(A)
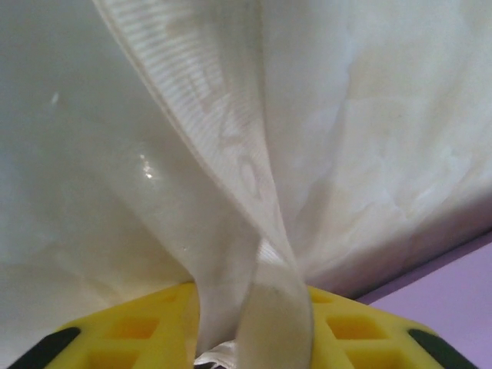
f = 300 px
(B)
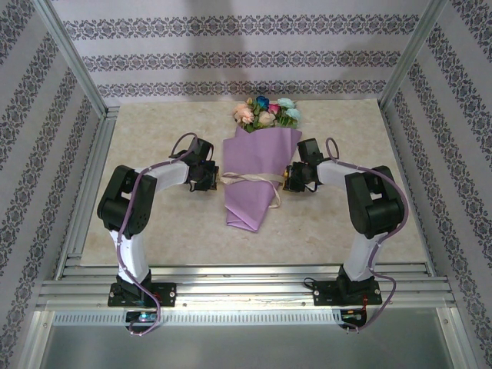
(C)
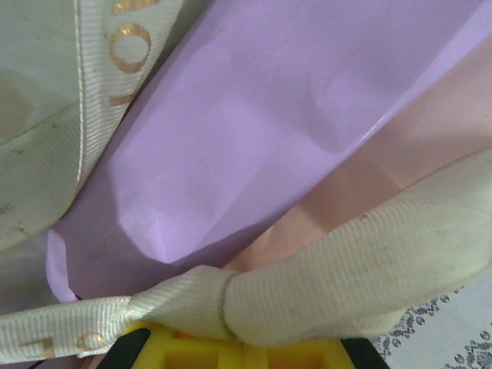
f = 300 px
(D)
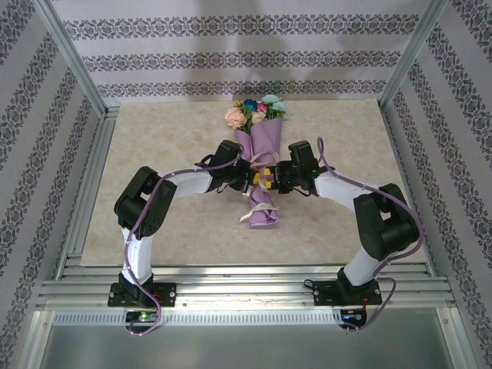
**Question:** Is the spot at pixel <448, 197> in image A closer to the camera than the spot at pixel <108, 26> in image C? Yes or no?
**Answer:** no

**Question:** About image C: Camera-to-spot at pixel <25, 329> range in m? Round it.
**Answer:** about 0.07 m

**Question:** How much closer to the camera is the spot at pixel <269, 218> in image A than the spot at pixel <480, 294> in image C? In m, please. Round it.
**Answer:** 0.45 m

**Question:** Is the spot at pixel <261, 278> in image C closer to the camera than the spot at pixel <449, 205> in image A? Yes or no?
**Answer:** yes

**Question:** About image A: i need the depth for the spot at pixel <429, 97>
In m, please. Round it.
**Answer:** about 0.08 m

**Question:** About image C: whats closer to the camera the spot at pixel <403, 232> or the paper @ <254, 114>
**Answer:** the spot at pixel <403, 232>

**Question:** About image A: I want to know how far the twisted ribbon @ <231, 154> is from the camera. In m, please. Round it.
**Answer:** about 0.06 m

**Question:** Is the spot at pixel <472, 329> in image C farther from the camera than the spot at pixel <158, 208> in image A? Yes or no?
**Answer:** yes

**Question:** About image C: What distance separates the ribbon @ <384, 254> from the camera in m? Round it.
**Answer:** about 0.06 m

